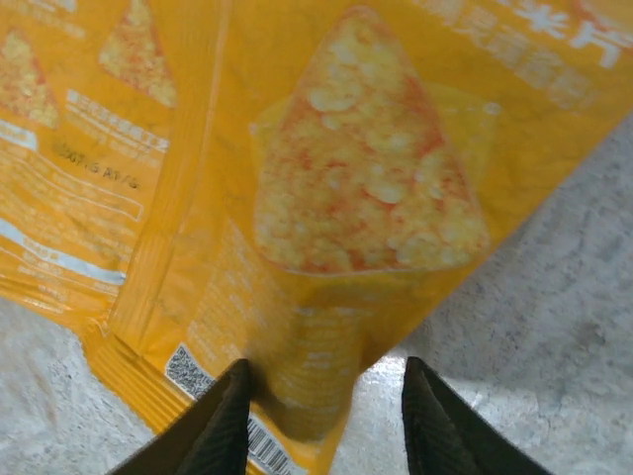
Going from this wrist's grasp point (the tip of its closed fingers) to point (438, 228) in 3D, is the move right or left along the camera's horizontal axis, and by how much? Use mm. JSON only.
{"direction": "right", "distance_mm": 20}

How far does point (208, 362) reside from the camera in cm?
10.4

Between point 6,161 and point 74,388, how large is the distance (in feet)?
0.268

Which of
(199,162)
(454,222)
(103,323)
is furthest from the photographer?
(103,323)

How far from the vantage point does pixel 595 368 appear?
90 mm

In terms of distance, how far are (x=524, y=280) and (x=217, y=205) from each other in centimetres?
7.5

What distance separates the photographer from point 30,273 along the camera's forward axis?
0.368ft

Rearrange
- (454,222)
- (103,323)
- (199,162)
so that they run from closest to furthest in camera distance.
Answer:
1. (454,222)
2. (199,162)
3. (103,323)

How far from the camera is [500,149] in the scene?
0.068m

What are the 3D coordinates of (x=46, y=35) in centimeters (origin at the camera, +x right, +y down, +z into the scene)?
(-6.6, -4.9, 9.2)

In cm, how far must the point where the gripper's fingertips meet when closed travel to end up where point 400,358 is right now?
2.1

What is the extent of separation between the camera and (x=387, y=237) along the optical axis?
0.073 metres

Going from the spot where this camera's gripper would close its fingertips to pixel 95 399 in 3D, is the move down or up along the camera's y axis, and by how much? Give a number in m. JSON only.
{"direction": "down", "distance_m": 0.022}

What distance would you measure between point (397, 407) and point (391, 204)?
0.208 ft

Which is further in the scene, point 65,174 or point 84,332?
point 84,332

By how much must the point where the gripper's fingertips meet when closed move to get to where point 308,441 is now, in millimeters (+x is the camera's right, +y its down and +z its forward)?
(-5, 18, 4)

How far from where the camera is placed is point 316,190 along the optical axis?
75 millimetres

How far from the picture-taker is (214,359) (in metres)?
0.103

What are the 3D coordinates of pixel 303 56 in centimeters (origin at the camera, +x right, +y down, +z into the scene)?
(-0.3, -3.5, 7.5)

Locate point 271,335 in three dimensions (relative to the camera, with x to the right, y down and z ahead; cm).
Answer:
(-1.1, 2.2, 8.7)

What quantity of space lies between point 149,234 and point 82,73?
0.139 feet

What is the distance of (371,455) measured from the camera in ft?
0.366

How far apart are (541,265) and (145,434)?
13.5cm

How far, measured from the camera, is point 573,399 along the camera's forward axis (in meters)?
0.093

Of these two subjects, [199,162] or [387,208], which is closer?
[387,208]

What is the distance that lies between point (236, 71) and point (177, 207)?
0.126ft

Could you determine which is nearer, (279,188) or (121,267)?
(279,188)
